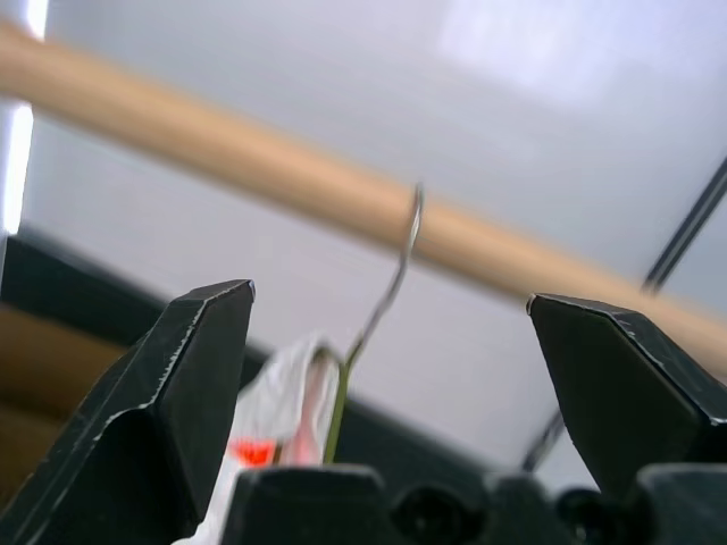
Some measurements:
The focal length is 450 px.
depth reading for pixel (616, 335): 7.4 cm.
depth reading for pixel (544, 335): 10.2 cm.
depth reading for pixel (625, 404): 7.3 cm.
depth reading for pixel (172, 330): 7.1 cm.
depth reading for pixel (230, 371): 8.7 cm.
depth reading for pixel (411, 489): 5.9 cm.
